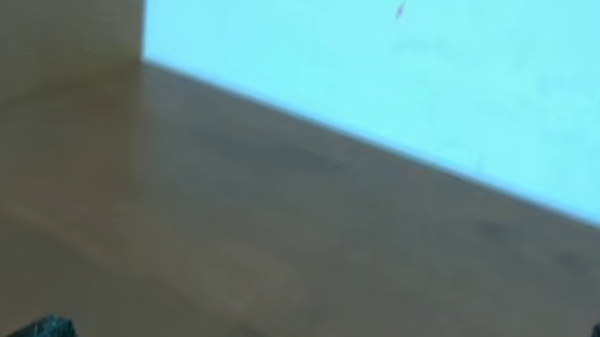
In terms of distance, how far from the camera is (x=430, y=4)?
1.934 feet

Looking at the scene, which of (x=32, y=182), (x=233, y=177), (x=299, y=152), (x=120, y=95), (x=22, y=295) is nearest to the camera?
(x=22, y=295)

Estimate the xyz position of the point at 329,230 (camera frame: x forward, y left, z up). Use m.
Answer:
(0.516, -0.028, -0.057)

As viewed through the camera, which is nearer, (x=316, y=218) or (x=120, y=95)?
(x=316, y=218)

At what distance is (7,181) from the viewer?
499 millimetres

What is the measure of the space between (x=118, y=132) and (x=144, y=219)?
0.520ft

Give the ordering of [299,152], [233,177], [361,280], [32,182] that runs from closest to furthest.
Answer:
[361,280] → [32,182] → [233,177] → [299,152]

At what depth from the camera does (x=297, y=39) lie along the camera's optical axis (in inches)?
26.64

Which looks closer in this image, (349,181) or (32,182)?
(32,182)

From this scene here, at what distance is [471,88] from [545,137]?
0.098 meters

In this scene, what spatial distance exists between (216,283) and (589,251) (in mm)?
390

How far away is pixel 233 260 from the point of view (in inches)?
18.01

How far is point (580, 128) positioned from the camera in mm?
573

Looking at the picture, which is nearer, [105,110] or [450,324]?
[450,324]

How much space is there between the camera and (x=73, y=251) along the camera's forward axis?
437 mm

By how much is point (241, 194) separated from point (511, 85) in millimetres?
315

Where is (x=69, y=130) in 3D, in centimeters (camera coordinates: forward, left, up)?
(59.0, 24.2, 4.0)

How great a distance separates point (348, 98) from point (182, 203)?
0.863ft

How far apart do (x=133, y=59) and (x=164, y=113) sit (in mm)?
163

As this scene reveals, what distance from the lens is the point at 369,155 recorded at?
65.7cm

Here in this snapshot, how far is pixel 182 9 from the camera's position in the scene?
0.732 meters

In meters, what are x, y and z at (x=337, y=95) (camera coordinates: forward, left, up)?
(0.683, -0.048, 0.092)

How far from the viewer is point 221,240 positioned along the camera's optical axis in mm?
478
